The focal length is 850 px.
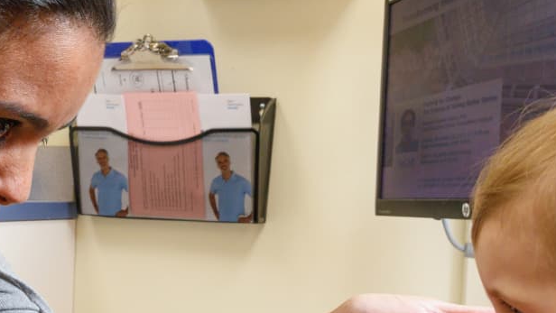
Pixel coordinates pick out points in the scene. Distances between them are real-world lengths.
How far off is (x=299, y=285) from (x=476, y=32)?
26.0 inches

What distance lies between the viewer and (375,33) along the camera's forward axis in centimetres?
164

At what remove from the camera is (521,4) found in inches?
42.8

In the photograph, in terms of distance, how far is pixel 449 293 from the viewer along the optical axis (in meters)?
1.56

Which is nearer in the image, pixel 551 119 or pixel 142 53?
pixel 551 119

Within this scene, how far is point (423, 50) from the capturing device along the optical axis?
1.35m

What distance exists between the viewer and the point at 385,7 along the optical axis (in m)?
1.47

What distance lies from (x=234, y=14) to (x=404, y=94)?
0.46m

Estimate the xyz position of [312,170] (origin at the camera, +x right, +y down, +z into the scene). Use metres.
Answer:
(0.06, 0.03, 1.66)

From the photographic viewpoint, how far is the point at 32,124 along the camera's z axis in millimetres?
759

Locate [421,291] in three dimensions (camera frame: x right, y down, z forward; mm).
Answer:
(259, 249, 1573)

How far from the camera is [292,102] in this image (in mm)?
1672

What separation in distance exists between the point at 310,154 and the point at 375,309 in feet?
2.50

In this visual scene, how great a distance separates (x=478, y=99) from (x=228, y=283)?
0.71 m

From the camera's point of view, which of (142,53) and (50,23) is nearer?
(50,23)

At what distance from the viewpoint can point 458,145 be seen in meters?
1.23

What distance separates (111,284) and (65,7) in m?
1.12

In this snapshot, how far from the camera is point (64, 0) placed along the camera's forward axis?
0.75 m

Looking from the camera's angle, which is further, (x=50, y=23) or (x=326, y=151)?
(x=326, y=151)

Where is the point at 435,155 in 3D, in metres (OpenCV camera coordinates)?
(0.23, 0.00, 1.29)

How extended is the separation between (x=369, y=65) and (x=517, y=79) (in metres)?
0.56
